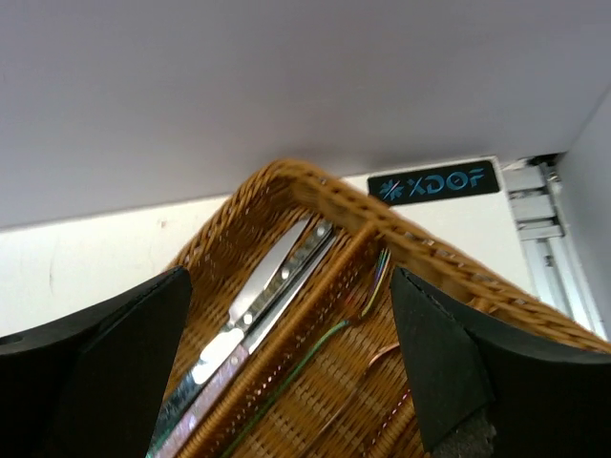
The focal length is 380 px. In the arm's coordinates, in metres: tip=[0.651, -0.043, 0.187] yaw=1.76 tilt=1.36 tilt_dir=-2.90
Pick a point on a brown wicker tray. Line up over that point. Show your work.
Brown wicker tray: at (300, 188)
Where the gripper would land: (346, 345)
Offset right in the picture ~ -0.026 m
Offset up in the picture ~ 0.117 m
Picture right, in the arm's axes = (cos(yaw), sin(yaw)) = (cos(1.76), sin(1.76)) = (-0.188, 0.982)
Picture up, in the arm's axes = (-sin(yaw), cos(yaw)) = (-0.982, -0.188)
Move = offset right * picture right + offset up * picture up = -0.026 * (-0.188, 0.982) + 0.117 * (-0.982, -0.188) = (-0.110, -0.048) m
New position = tip + move = (0.651, -0.043) + (-0.110, -0.048) = (0.541, -0.091) m
Length of the move = sqrt((-0.110)**2 + (-0.048)**2) = 0.120 m
Lined up before moving (within 0.02 m)? 0.120 >= 0.02, so no
